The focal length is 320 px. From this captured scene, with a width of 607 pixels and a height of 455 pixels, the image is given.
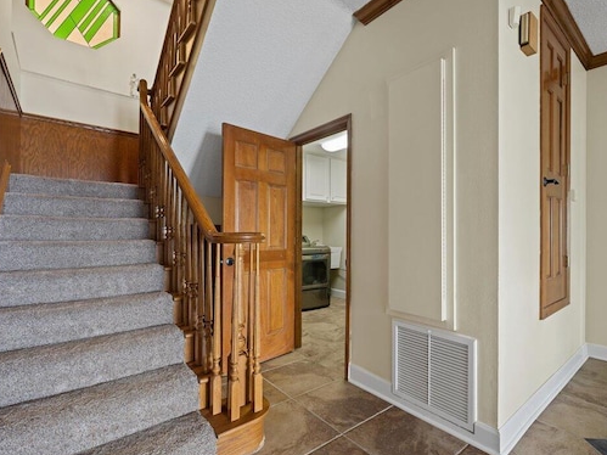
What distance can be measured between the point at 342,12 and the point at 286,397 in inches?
108

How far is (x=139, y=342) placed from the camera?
1.77 meters

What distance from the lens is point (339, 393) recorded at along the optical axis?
2.22m

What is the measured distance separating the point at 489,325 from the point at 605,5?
2.32 meters

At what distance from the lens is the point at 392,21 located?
217 centimetres

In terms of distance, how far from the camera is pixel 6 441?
1300 mm

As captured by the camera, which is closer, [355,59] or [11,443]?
[11,443]

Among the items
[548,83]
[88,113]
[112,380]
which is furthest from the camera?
[88,113]

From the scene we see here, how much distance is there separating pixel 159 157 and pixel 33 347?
144cm

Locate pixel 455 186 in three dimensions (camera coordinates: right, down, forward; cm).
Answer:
(85, -22, 173)

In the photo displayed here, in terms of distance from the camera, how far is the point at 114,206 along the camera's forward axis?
2755 mm

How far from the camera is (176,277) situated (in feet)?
7.16

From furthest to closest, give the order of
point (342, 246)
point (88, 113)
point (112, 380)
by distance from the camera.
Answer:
point (342, 246), point (88, 113), point (112, 380)

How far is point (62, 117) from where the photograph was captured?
382 cm

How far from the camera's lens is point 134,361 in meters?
1.73

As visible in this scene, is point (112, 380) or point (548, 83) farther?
point (548, 83)

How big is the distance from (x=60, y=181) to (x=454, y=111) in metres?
3.01

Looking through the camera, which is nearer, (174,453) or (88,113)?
(174,453)

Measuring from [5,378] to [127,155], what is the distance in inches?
126

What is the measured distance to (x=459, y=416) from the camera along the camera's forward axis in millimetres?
1689

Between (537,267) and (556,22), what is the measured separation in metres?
1.74

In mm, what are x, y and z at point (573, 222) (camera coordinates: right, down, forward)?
(2237, -43, 2482)

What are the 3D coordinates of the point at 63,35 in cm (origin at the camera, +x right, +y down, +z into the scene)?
(-259, -209, 385)
